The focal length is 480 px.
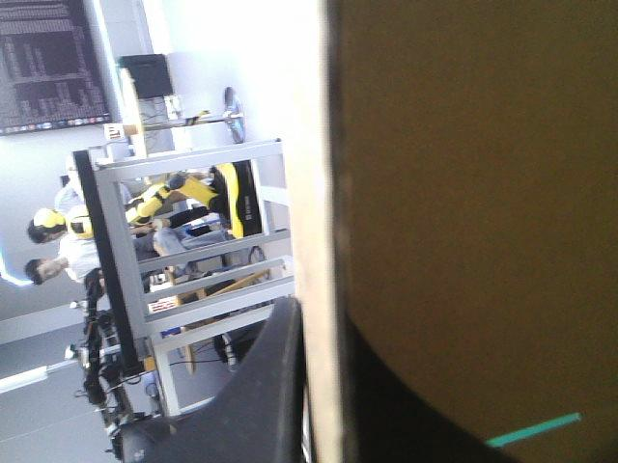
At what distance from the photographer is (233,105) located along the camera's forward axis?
3138 millimetres

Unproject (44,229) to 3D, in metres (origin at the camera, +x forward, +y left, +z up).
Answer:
(3.045, 1.645, -0.137)

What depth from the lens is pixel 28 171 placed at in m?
4.228

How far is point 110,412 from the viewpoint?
1.696m

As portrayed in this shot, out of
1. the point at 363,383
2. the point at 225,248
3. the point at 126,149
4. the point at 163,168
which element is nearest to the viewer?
the point at 363,383

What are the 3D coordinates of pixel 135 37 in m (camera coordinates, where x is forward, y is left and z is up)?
(4.470, 1.576, 1.585)

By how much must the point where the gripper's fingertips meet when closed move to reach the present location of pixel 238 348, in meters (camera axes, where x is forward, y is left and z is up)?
(2.283, 0.340, -0.679)

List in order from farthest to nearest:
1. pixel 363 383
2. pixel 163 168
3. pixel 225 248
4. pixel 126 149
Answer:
pixel 126 149
pixel 225 248
pixel 163 168
pixel 363 383

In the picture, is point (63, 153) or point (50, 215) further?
point (63, 153)

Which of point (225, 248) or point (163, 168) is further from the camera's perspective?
point (225, 248)

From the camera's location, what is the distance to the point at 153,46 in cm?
455.0

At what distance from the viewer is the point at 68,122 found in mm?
4348

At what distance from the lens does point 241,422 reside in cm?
6.8

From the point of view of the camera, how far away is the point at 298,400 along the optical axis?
0.081 meters

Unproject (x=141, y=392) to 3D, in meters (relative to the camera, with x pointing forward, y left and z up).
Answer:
(1.897, 0.646, -0.729)

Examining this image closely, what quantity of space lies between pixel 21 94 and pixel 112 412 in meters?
3.483

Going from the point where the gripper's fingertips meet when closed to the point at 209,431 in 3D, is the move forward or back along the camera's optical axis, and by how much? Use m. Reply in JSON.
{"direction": "back", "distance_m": 0.054}

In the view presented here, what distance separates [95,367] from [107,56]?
350.7cm

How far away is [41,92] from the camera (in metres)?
4.234

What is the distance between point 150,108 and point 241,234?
6.671ft

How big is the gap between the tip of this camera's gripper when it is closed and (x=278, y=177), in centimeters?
245.2

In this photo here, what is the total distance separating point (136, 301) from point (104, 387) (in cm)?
43.2

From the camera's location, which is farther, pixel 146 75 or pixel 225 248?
pixel 146 75

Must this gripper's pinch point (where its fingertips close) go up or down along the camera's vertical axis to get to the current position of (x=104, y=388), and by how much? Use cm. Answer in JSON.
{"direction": "down", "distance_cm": 61.1}

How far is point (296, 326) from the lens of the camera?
0.100m

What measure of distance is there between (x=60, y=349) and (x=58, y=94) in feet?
7.310

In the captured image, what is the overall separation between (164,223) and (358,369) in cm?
351.1
